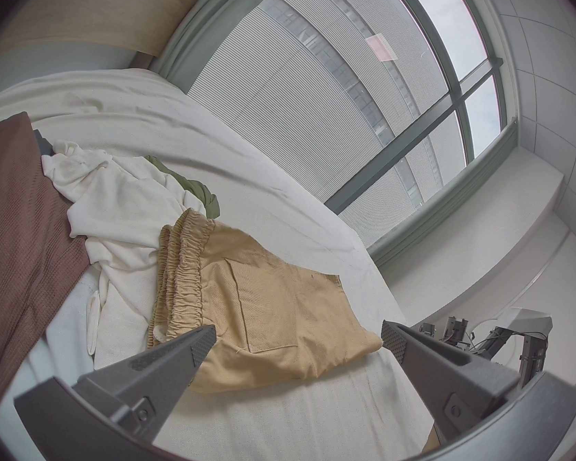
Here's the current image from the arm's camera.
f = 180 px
What's the camera's distance to the spot at <317, 257>?
21.7 in.
Please tell me the depth of the spot at <332, 331> as seen from the camera.
12.0 in.
Could you estimate how far the spot at <256, 397> is from the camera?
6.3 in.
